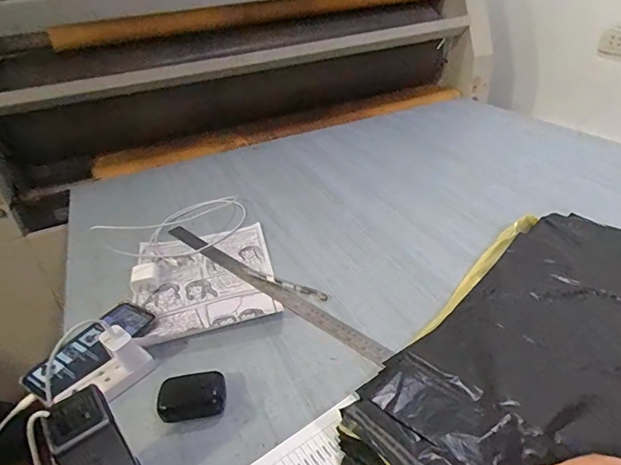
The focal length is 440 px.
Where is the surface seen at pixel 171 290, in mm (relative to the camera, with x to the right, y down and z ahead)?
(-232, 98, 727)

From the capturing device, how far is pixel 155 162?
1.252m

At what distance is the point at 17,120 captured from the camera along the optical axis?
3.878 feet

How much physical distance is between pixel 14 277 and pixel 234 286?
3.206 ft

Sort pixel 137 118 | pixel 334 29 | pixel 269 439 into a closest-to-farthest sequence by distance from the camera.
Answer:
pixel 269 439
pixel 137 118
pixel 334 29

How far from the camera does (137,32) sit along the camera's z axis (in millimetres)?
1291

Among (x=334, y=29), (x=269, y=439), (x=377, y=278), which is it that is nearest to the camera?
(x=269, y=439)

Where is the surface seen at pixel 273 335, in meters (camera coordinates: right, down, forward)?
(-0.052, 0.146, 0.620)

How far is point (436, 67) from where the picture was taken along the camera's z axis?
4.932 feet

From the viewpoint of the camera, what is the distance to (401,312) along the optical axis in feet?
2.088

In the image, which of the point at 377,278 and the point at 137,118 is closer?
the point at 377,278

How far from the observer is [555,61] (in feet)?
4.769

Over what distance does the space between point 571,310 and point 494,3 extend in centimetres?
125.7

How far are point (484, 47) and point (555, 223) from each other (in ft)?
2.983

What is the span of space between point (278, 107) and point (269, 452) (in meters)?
1.216

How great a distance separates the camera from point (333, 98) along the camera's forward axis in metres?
1.532

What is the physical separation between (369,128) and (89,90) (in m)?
0.773

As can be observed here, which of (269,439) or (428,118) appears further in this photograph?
(428,118)

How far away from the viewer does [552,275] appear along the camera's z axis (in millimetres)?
606

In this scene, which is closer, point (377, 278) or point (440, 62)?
point (377, 278)

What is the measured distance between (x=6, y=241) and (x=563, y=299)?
1.332 meters

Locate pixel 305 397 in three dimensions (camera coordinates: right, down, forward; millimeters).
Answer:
(-6, 200, 528)

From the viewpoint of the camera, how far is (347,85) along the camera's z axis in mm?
1499
